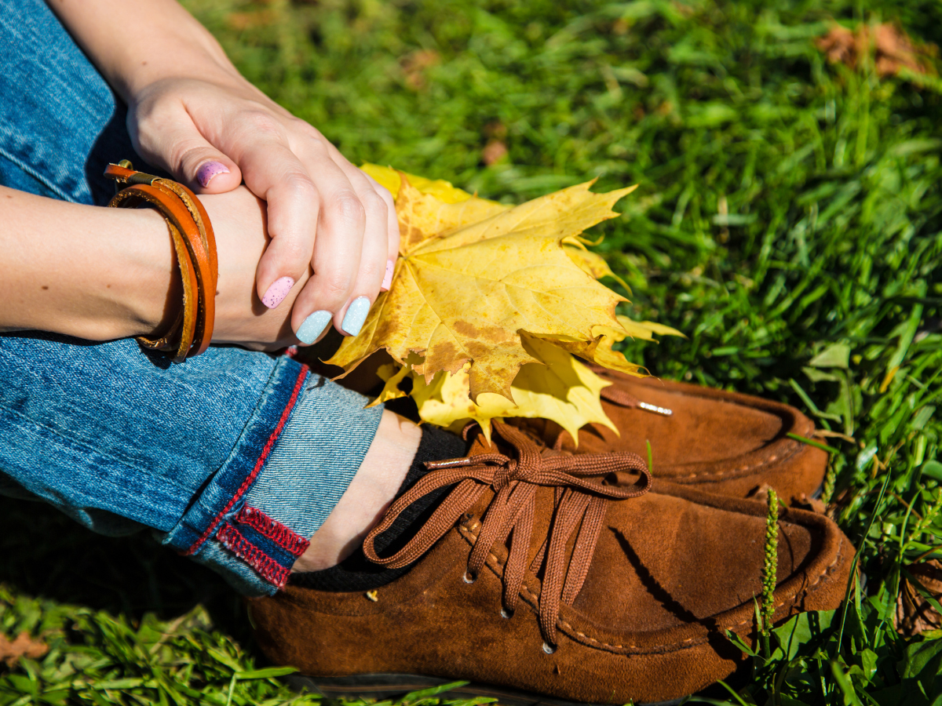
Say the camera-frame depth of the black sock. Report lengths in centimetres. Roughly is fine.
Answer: 38 centimeters
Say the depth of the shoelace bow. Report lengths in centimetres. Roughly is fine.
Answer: 38 centimeters
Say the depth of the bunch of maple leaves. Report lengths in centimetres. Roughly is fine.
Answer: 36 centimeters
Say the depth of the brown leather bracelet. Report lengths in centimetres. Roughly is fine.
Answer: 31 centimeters
